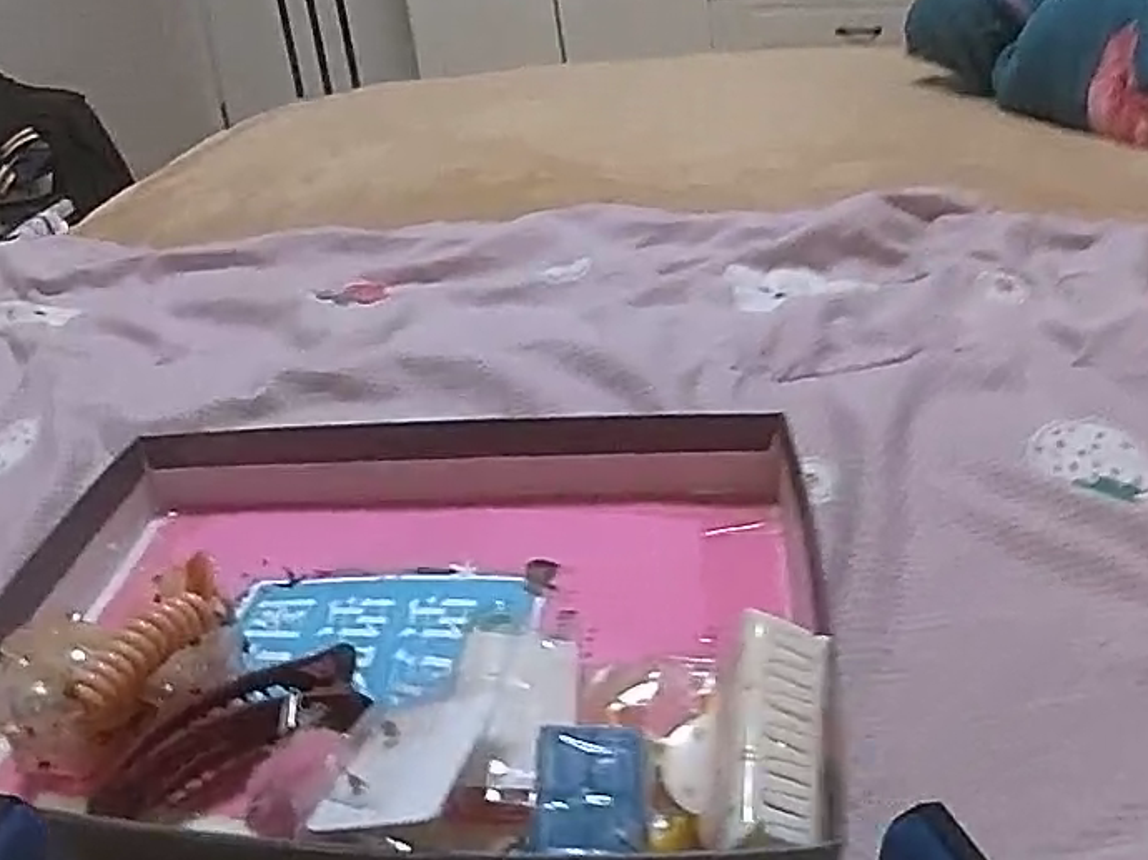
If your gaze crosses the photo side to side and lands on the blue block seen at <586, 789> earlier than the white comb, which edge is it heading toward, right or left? right
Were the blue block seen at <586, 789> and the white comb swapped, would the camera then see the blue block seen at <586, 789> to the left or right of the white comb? right
